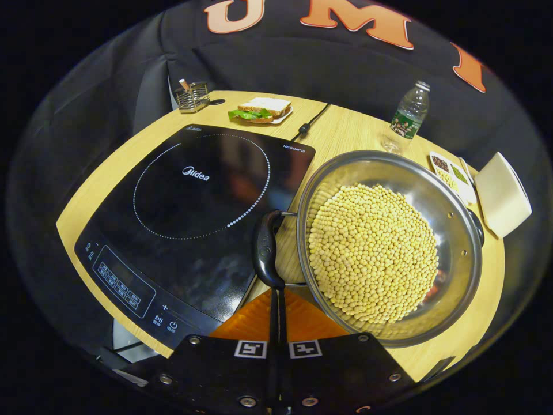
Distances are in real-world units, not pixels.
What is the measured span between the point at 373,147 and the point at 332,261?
0.315 meters

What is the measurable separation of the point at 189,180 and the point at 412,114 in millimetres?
425

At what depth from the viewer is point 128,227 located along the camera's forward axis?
174mm

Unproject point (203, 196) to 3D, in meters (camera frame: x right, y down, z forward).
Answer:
(-0.085, -0.015, 0.204)

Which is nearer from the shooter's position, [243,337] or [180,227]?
[243,337]

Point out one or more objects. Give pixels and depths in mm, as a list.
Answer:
- table [349,129]: 393 mm
- steel pot [390,248]: 206 mm
- induction cooktop [194,207]: 195 mm

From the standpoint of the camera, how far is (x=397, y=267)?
0.621 ft

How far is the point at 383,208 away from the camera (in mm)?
245

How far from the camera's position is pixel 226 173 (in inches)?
8.85

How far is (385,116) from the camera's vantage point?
474 millimetres

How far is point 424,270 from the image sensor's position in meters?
0.182

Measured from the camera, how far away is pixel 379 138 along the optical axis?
0.383 metres

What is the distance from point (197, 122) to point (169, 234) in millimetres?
368

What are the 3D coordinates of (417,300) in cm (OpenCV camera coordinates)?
(18.6, 13.7, 15.7)

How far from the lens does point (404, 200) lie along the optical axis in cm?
25.6

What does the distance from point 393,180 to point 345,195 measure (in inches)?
3.99

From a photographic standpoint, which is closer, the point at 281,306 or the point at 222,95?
the point at 281,306

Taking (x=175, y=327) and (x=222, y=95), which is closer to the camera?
(x=175, y=327)
